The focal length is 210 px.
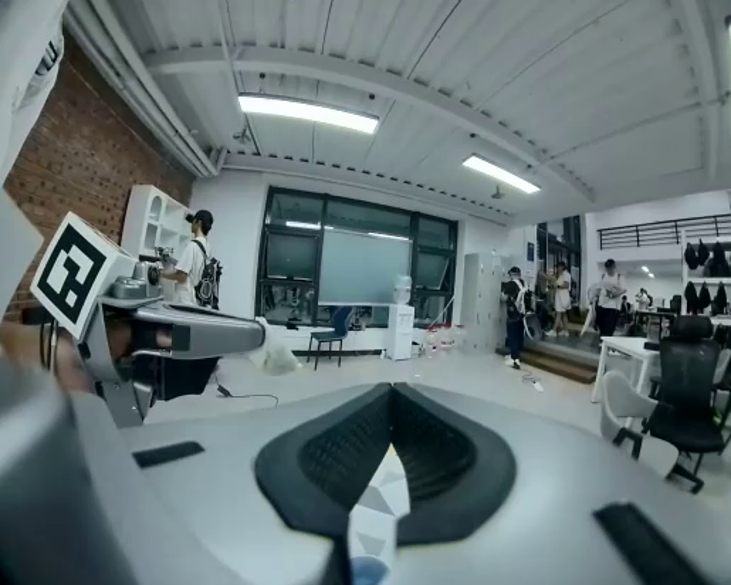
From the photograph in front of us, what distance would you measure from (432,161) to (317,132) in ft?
5.064

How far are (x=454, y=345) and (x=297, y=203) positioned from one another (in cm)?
365.4

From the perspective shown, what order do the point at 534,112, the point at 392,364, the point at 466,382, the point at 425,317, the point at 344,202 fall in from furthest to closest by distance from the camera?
the point at 425,317
the point at 344,202
the point at 392,364
the point at 466,382
the point at 534,112

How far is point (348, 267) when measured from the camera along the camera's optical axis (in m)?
3.610

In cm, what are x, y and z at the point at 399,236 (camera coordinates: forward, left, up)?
(380.1, -61.7, 103.4)

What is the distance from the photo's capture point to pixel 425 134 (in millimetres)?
1989

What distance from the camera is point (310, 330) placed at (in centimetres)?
328.3

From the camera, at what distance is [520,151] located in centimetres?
162.4

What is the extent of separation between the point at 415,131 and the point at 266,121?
172.0 centimetres

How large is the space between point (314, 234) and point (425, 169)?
2.011m

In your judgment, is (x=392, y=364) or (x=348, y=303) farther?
(x=348, y=303)

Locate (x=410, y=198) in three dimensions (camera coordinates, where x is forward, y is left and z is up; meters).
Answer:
(3.344, -0.745, 1.597)

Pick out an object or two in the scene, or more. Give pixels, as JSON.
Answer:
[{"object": "cup", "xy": [369, 577]}]

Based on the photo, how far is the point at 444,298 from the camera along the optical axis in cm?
414.5

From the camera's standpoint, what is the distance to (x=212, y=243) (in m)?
2.848

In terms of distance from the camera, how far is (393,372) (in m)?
2.753

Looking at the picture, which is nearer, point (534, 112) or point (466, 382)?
point (534, 112)

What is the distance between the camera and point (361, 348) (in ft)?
11.041
